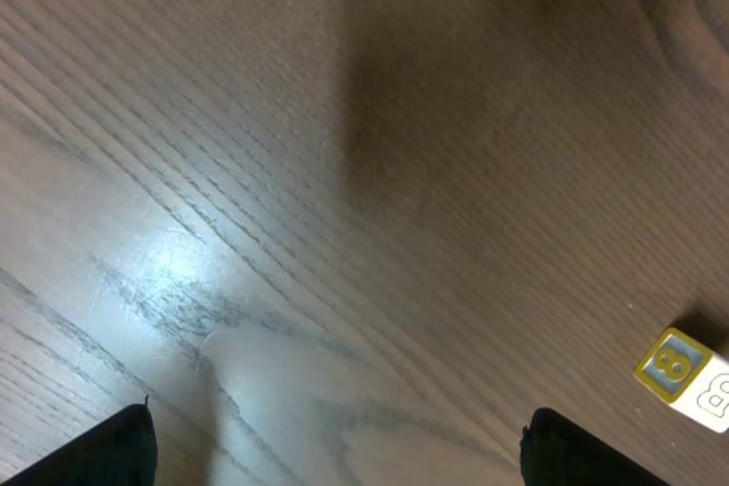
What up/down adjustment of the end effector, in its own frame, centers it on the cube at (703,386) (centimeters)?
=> Down 6.9 cm.
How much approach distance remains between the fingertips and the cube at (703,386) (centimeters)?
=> 9.4 cm.
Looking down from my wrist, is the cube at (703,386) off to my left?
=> Nope.
